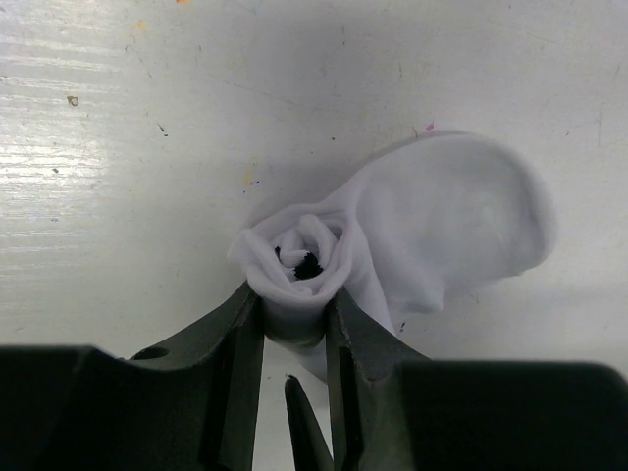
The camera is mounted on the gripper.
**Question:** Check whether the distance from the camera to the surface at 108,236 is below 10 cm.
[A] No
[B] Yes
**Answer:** [A]

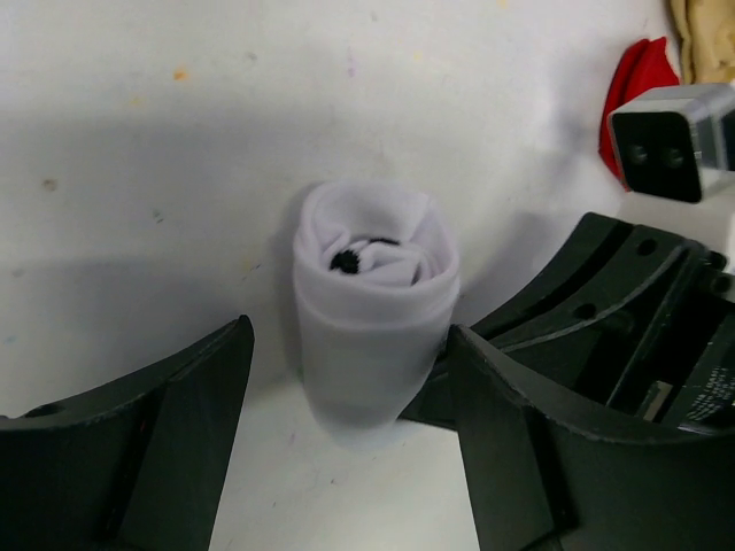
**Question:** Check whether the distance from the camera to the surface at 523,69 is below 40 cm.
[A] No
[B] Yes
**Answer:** [B]

